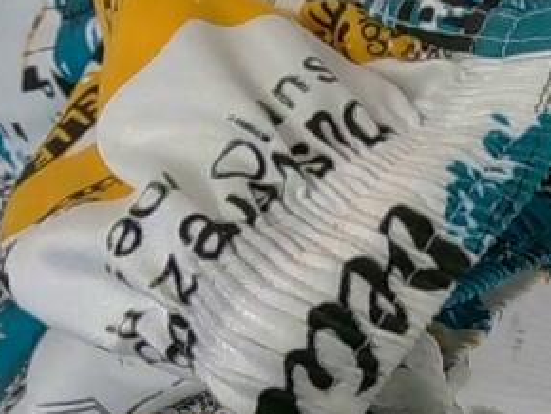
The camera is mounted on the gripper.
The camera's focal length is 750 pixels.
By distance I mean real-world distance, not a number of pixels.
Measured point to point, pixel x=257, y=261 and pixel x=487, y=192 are 32 mm apart.
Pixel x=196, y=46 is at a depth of 123 mm.
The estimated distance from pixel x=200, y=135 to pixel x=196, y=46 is 17 mm.
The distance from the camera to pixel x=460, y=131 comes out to 106 mm.
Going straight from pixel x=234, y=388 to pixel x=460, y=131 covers 48 mm.
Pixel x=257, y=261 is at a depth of 101 mm.
